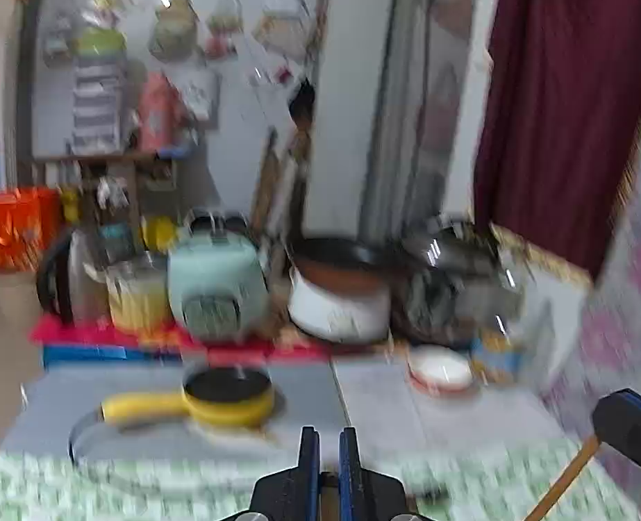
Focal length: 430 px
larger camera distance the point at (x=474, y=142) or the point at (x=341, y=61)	the point at (x=341, y=61)
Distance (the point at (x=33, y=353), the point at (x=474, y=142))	6 ft
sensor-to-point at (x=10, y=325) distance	5 ft
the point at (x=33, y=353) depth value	5 ft
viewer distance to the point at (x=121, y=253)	3 ft
